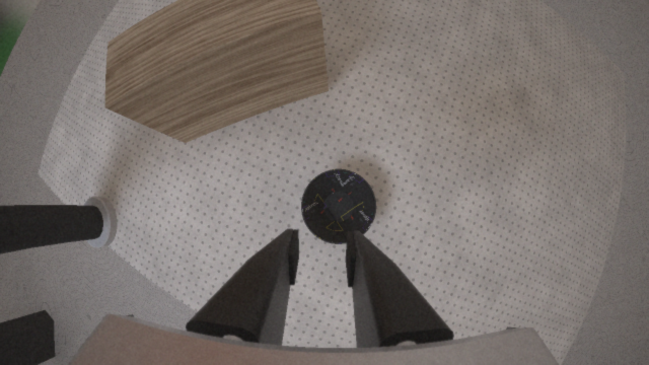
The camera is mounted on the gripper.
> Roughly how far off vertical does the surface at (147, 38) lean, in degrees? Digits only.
90
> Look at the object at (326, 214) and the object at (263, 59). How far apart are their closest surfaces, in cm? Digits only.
11
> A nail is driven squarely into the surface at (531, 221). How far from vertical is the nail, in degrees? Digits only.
0
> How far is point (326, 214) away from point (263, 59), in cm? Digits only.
20
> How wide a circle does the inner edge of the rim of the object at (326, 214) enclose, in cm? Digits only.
8
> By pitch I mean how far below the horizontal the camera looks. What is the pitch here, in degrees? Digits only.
84
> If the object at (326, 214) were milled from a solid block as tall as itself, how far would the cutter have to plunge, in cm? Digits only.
4
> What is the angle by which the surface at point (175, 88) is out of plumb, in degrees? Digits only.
0
